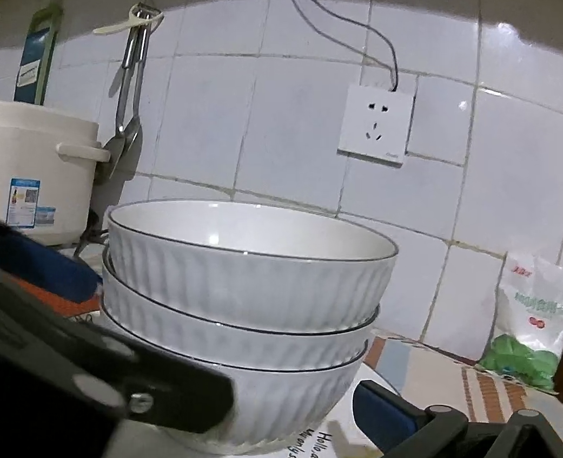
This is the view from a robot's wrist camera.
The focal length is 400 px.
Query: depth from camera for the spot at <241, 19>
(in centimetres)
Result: Somewhere near 56.4cm.
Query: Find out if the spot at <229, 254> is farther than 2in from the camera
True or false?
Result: true
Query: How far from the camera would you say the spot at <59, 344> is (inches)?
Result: The spot at <59, 344> sits about 2.4in away.
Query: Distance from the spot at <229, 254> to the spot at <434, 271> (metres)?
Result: They're about 0.438m apart.
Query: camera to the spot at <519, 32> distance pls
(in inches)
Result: Maybe 16.8in.
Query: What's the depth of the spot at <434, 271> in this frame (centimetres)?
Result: Estimated at 48.4cm.
